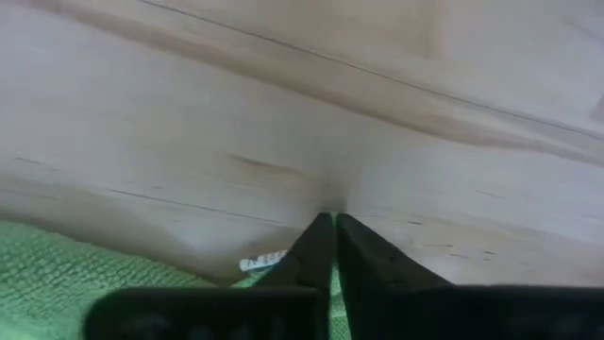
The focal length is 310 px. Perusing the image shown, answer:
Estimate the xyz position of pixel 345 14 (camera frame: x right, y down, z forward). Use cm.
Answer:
(1.1, -3.9, 7.7)

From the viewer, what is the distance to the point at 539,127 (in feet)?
0.318

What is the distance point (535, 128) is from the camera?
9.7 centimetres

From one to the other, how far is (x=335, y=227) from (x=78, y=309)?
0.087m

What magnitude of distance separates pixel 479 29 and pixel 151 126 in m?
0.093

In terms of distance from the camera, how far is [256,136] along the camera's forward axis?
0.089 meters

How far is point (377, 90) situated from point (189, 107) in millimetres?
53

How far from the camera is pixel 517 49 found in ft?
0.278

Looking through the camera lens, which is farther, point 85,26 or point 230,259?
point 230,259

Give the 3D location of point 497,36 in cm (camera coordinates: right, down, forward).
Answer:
(5.3, -3.7, 8.2)

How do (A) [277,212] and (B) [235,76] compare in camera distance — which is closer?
(B) [235,76]

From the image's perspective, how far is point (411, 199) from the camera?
0.105 m

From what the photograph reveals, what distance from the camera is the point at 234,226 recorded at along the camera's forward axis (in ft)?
0.339

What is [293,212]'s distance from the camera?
0.338 feet

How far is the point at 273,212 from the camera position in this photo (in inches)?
4.02

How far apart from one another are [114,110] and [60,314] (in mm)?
70
